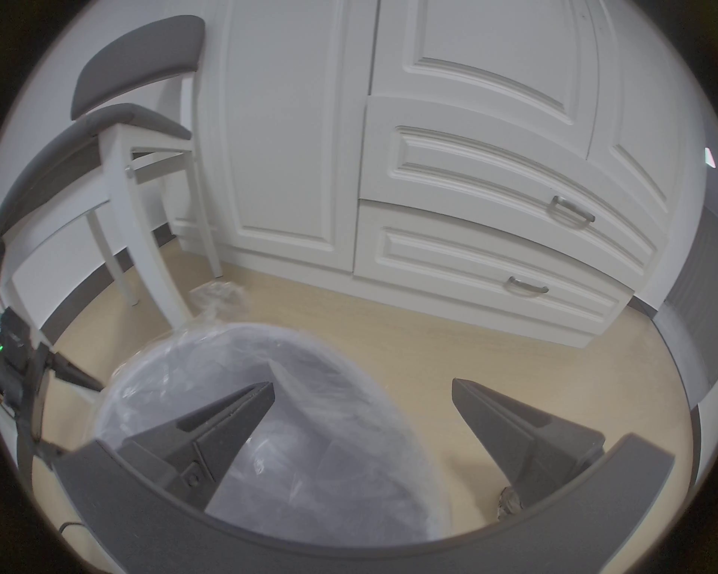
- Looking at this photo, what's the depth of the surface at [254, 123]?
- 0.298 metres
- Given the surface at [258, 240] and the surface at [232, 133], return the one farther from the camera.
- the surface at [258, 240]
- Given 0.2 metres, is the surface at [198, 173] nearer the camera than that? Answer yes or no.
- no
- Quick sanity check: the surface at [326, 286] more than 1 metre out from the camera? Answer yes or no.
- no
- In terms of distance from the camera, does the surface at [474, 182] exceed the surface at [375, 274]? Answer yes or no.
- no
- how far away is the surface at [375, 274] from the surface at [258, 240]
- 0.327 metres
